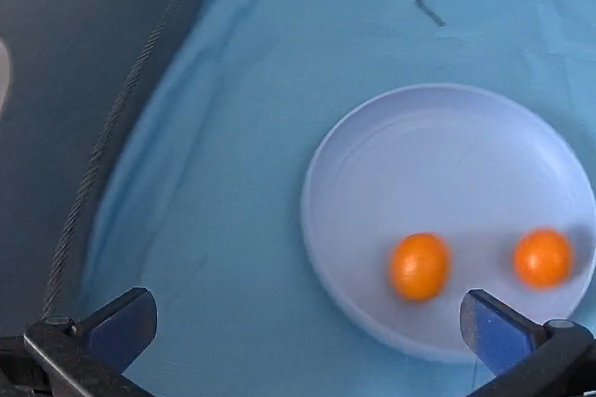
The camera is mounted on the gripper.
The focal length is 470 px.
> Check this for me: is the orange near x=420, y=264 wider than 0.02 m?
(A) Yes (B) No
(A) Yes
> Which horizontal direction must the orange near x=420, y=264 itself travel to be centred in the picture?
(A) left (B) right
(A) left
